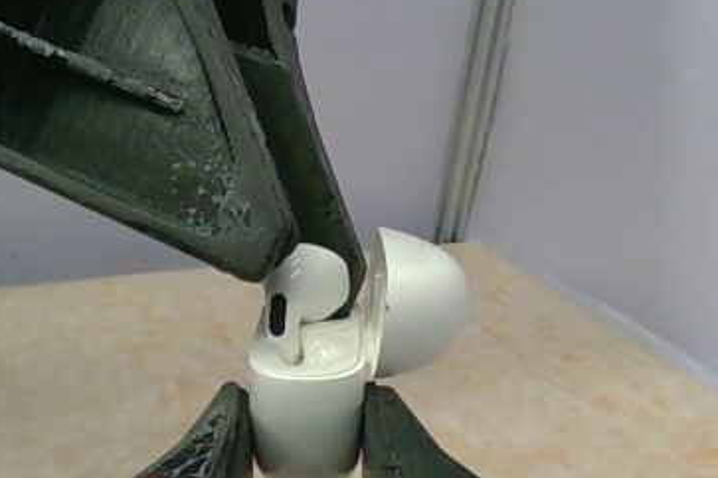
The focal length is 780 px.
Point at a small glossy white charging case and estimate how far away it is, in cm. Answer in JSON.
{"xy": [406, 320], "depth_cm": 12.8}
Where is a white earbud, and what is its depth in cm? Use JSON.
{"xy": [309, 285], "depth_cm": 13.7}
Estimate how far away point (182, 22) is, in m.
0.143
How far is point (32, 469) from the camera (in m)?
0.482
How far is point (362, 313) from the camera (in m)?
0.141
